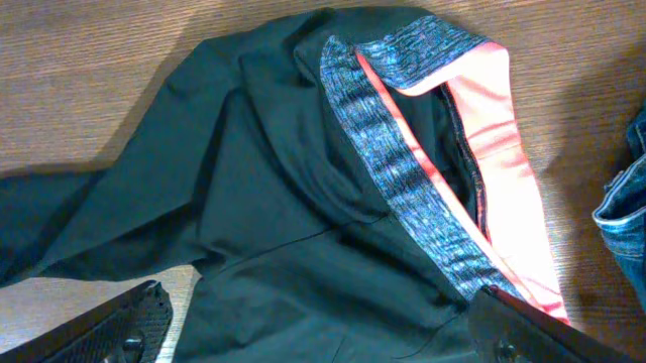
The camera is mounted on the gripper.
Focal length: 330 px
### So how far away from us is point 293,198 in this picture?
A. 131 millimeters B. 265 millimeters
B

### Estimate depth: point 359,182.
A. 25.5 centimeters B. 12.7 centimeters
A

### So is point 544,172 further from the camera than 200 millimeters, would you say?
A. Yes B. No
A

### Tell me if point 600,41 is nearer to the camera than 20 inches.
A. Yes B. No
A

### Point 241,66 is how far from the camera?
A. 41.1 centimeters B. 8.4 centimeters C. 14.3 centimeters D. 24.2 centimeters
D

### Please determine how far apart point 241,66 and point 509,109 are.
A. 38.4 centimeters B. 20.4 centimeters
B

